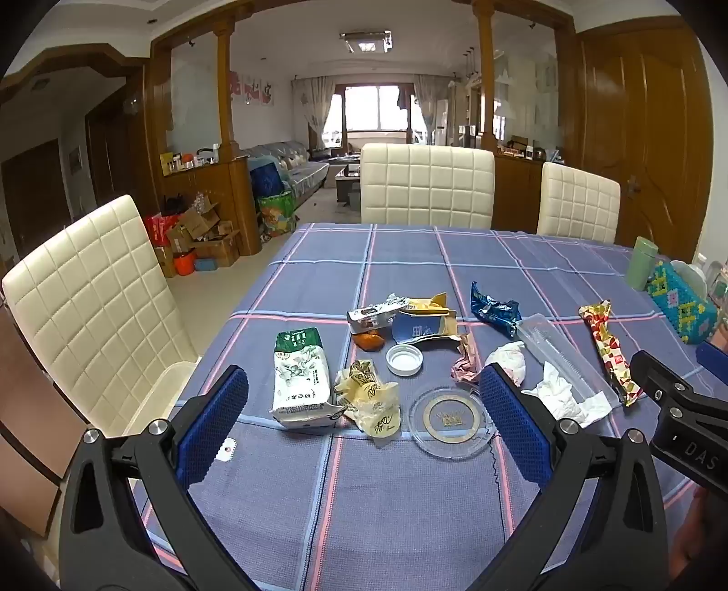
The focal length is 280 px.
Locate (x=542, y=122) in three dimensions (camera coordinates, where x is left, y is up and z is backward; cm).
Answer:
(-168.2, 158.3, -187.5)

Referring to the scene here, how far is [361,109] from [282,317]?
19.848ft

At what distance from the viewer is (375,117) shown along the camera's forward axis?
16.764 ft

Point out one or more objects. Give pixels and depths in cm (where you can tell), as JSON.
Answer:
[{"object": "white bottle cap", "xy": [404, 359], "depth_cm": 28.9}, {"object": "blue foil wrapper", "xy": [494, 309], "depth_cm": 33.1}, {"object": "yellow wrapper", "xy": [369, 396], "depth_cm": 22.7}, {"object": "green-and-white pack", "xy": [300, 378], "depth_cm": 23.5}, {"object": "torn blue-and-yellow packet", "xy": [421, 325], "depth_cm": 31.5}, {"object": "round clear lid", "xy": [451, 416]}]

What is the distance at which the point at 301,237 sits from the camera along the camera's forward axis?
0.63 metres

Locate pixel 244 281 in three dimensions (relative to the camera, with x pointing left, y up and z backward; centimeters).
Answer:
(90.8, 7.8, -202.0)

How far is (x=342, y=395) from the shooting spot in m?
0.23

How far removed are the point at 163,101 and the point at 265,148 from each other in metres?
2.46

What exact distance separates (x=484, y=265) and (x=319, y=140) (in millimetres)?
5897

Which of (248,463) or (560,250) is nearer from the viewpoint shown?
(248,463)

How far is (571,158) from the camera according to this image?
161.1 centimetres

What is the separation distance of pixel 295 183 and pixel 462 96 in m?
3.42

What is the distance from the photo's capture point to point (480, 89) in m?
3.25

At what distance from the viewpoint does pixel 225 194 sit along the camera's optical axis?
6.868ft

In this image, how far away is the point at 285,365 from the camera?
0.810 feet

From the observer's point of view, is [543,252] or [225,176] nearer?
[543,252]

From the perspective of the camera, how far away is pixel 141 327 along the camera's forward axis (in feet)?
1.71

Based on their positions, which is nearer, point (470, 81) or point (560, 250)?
point (560, 250)
